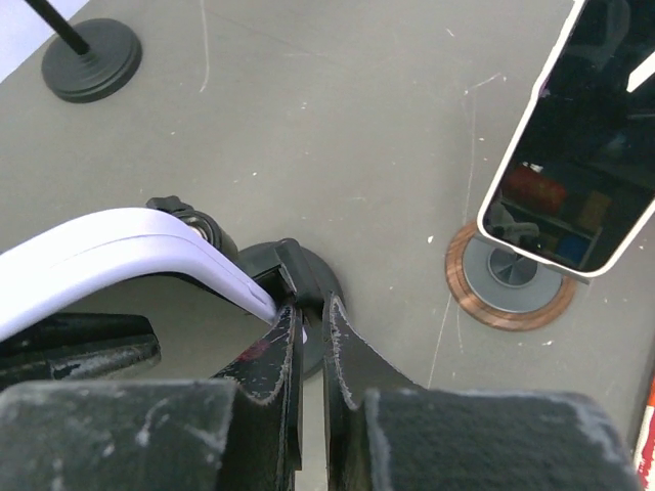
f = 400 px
Along the viewing direction, how far away is the surface at (524, 285)? Round it.
29 cm.
Tell me how far into the scene the surface at (266, 364) sits, measured from the camera. Round it.
8 cm.
Seen from the camera, which is farther off, the surface at (263, 281) or the surface at (507, 428)?
The surface at (263, 281).
What's the length of the vector from the surface at (316, 294) to the surface at (266, 364)? Round it.
6 cm.
